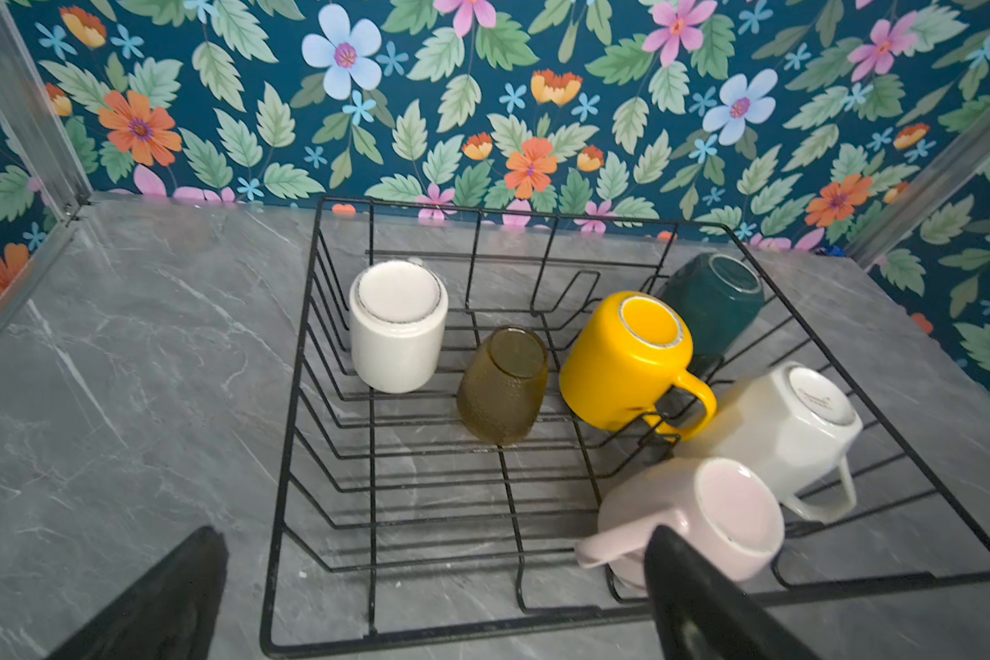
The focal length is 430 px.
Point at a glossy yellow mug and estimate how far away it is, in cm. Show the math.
Position in the image: (625, 358)
Opposite edges: (614, 432), (680, 316)
Apparent size = √((680 − 614)² + (432 − 316)²) = 133 px
Real size ≈ 11.0 cm
Distance from the camera = focal length × real size ÷ apparent size = 430 × 11.0 ÷ 133 = 35.6 cm
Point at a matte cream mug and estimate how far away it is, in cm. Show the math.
Position in the image: (395, 324)
Opposite edges: (398, 260), (398, 393)
Apparent size = 393 − 260 = 133 px
Real size ≈ 11.0 cm
Distance from the camera = focal length × real size ÷ apparent size = 430 × 11.0 ÷ 133 = 35.6 cm
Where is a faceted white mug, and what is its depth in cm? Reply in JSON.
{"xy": [790, 431], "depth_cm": 29.2}
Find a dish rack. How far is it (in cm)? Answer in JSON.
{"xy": [420, 469], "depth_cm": 36.4}
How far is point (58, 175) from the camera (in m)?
0.517
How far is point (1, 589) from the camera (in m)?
0.276
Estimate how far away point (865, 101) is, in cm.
55.6
